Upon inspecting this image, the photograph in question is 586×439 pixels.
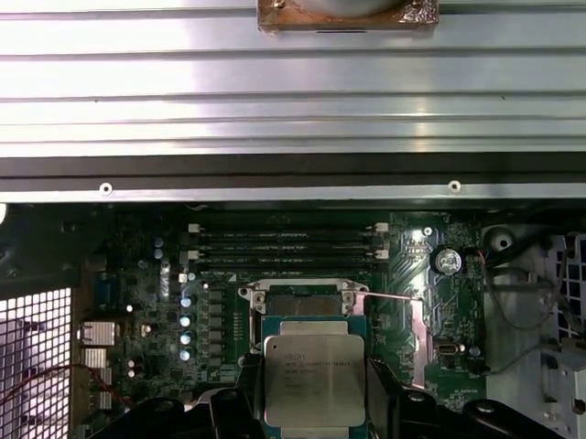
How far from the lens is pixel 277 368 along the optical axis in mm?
147

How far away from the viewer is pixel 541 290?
296 mm

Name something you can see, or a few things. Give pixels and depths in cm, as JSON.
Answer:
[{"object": "cpu", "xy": [314, 378], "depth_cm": 14.7}]

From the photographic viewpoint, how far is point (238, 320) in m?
0.29

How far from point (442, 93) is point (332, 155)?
0.742 feet

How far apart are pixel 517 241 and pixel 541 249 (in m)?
0.02

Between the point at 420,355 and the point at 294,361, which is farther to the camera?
the point at 420,355

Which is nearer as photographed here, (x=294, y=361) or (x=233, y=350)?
(x=294, y=361)

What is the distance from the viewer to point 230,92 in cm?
32.0

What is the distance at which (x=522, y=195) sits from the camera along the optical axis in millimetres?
138

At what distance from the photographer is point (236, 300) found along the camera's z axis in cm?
28.7

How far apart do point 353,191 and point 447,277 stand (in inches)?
7.23

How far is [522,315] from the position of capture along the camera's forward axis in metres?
0.30

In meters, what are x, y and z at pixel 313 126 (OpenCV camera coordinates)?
(0.018, -0.085, 0.317)

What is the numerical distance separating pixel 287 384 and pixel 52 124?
31.8 cm

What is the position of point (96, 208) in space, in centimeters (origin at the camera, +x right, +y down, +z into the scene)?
(-12.6, -0.9, 23.1)

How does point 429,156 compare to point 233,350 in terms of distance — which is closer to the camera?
point 429,156

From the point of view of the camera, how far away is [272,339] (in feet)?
0.48
